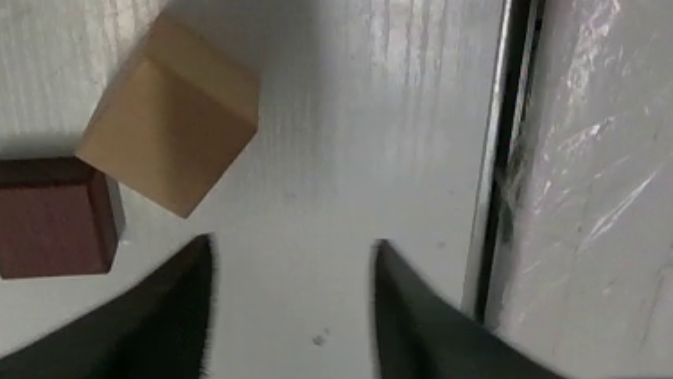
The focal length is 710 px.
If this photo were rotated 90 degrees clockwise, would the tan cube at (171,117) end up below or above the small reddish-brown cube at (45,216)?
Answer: below
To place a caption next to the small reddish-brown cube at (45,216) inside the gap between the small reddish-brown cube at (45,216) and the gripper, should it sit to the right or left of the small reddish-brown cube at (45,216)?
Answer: right
